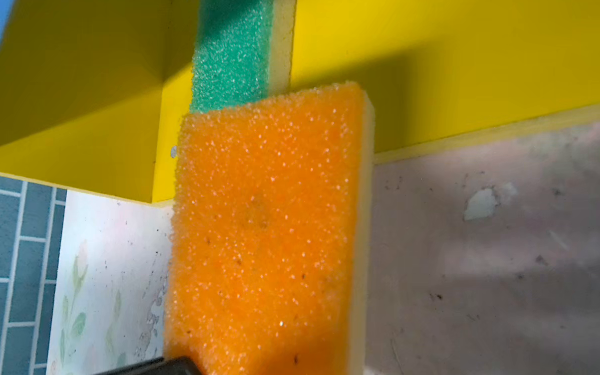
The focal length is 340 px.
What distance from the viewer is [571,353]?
0.104 meters

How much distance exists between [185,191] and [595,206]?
136 millimetres

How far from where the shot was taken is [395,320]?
5.47 inches

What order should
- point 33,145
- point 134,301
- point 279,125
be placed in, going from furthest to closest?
point 134,301 → point 33,145 → point 279,125

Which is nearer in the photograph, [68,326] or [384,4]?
[384,4]

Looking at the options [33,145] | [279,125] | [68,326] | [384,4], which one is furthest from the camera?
[68,326]

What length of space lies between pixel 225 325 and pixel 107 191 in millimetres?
200

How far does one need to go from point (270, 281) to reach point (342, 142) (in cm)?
4.6

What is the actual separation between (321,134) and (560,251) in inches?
3.30

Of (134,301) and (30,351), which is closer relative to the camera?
(134,301)

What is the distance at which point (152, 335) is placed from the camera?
0.864 feet

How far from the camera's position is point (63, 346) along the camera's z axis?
16.12 inches

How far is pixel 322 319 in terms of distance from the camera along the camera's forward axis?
9.1cm

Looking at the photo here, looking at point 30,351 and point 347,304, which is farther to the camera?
point 30,351

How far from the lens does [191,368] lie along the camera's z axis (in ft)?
0.316

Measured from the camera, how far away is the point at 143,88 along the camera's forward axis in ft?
0.937

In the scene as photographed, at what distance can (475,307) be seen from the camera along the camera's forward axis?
123mm

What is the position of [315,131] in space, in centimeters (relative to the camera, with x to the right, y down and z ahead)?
(0.5, -1.5, 10.9)

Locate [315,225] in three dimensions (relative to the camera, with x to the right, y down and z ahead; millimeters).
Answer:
(5, 11, 102)

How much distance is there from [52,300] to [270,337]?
1.956 ft

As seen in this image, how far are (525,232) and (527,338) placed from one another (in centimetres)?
3.3

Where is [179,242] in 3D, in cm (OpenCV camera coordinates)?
(-4.3, 1.9, 11.7)

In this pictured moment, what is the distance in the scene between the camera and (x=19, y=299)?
48.0 centimetres
